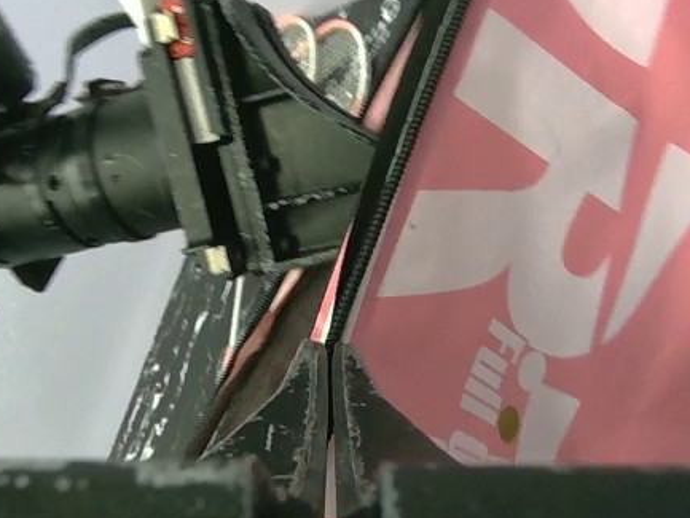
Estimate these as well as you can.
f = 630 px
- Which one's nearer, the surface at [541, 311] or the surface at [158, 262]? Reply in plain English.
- The closer one is the surface at [541, 311].
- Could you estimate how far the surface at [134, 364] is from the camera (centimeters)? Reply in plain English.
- I'd estimate 80.9cm.
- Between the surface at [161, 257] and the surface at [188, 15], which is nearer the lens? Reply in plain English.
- Pretty sure it's the surface at [188, 15].
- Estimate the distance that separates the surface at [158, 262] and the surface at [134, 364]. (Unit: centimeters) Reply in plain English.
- Looks like 13.8cm.
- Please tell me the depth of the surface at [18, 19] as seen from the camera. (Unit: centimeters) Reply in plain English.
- The surface at [18, 19] sits about 72.8cm away.
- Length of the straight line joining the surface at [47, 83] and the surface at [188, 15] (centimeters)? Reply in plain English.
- 64.0cm or so.
